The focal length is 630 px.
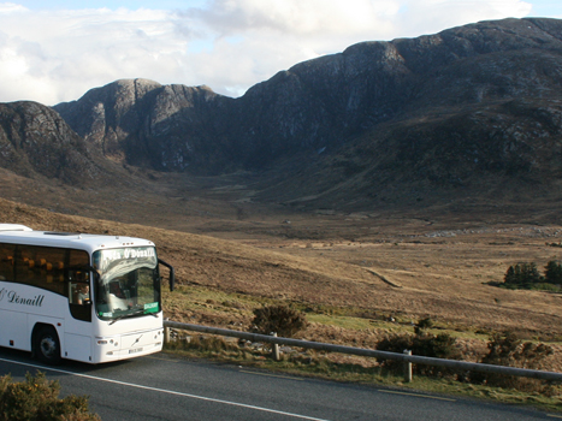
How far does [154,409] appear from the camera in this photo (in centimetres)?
1128

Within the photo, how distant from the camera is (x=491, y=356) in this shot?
16.8 m

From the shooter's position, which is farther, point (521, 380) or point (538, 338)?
point (538, 338)

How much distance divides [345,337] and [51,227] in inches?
1317

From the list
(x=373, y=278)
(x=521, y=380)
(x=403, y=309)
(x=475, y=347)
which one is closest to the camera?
(x=521, y=380)

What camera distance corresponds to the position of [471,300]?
130ft

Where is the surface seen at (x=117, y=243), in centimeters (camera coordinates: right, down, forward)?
(-360, 73, 1356)

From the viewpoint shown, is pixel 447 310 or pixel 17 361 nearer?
pixel 17 361

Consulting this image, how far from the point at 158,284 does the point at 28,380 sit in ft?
20.0

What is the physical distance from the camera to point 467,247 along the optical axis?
71419mm

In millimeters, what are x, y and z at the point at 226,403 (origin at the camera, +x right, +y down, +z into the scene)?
(-1039, 3647, 11898)

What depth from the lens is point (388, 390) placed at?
13404 millimetres

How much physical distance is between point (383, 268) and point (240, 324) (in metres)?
32.3

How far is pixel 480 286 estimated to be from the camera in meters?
45.9

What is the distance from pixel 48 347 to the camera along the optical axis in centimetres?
1359

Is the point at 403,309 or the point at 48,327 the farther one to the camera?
the point at 403,309

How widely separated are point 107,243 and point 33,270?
6.22ft

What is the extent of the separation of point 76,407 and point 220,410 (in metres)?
3.97

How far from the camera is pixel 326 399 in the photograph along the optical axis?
40.9 feet

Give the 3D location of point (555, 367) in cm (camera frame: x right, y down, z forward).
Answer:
(856, 496, 2113)

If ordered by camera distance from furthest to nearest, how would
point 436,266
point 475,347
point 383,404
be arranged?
point 436,266 → point 475,347 → point 383,404

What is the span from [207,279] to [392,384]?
24670 mm

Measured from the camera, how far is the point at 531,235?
82.3 meters
